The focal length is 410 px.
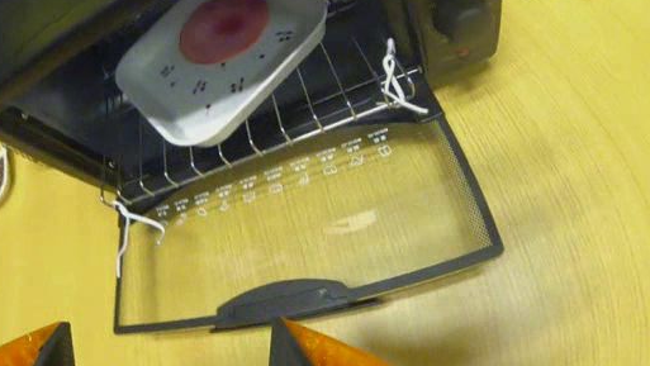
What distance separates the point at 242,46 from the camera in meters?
0.295

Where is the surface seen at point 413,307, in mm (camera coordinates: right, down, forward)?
(63, 89, 249)

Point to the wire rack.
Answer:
[292, 117]

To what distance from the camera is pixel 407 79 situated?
0.858 ft

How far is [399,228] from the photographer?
278 millimetres

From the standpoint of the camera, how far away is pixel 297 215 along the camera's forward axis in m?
0.304

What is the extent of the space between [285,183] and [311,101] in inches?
2.91

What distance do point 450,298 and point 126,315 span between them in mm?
256

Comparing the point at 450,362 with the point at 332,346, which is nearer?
the point at 332,346

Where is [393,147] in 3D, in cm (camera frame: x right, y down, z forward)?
(5.3, -2.9, 30.6)

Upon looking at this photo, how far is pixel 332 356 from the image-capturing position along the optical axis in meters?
0.126

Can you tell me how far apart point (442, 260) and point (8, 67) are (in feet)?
0.981

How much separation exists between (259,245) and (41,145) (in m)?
0.183

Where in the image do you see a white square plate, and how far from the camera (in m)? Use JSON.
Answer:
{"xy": [178, 91], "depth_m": 0.294}

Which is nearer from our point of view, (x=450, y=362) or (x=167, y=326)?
(x=450, y=362)

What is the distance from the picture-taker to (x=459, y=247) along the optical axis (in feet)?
0.844

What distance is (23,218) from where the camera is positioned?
0.387 metres

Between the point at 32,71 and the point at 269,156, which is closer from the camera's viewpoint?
the point at 32,71

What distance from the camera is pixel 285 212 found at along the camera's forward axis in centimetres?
30.8
